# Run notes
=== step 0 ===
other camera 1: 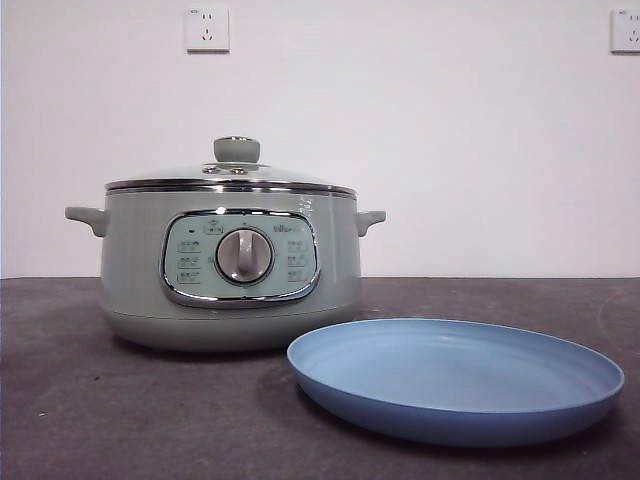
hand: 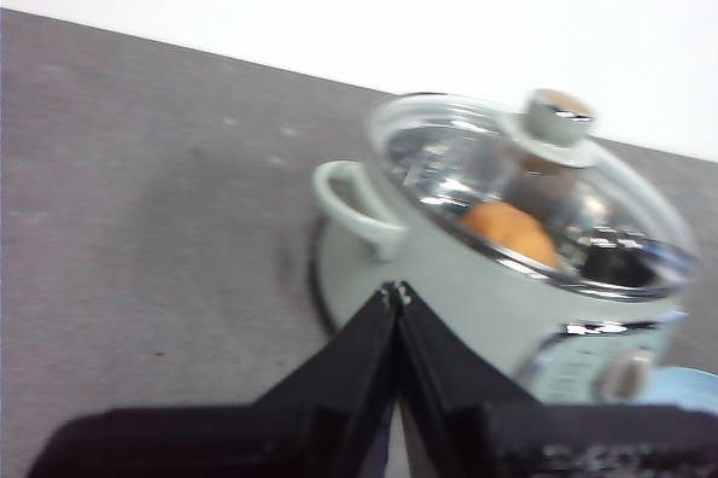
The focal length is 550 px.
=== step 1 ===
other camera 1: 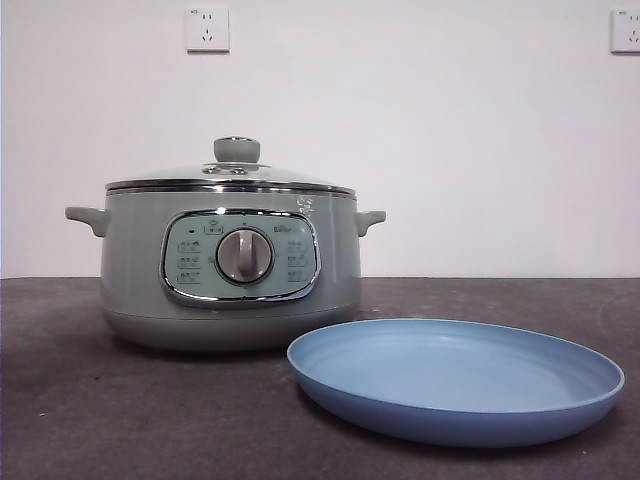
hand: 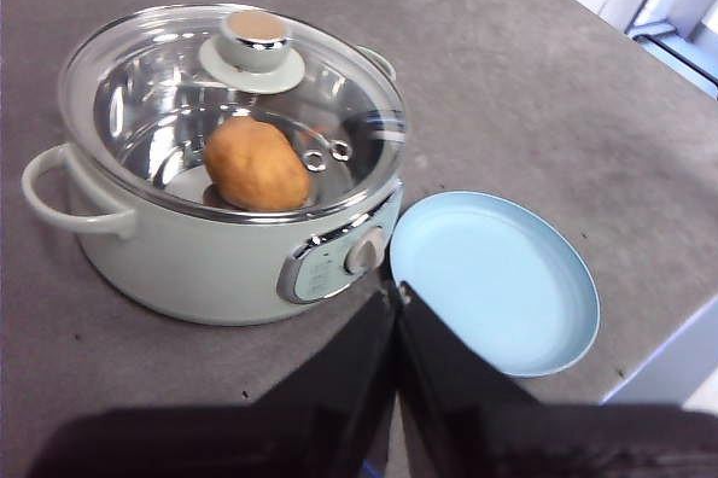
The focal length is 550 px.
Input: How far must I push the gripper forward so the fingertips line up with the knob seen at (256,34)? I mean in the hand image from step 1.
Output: 251 mm
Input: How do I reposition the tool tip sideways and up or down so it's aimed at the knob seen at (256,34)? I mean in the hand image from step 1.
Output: left: 89 mm, up: 41 mm
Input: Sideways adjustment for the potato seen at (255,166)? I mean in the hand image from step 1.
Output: left: 101 mm
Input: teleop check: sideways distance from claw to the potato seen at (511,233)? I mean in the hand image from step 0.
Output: right: 78 mm
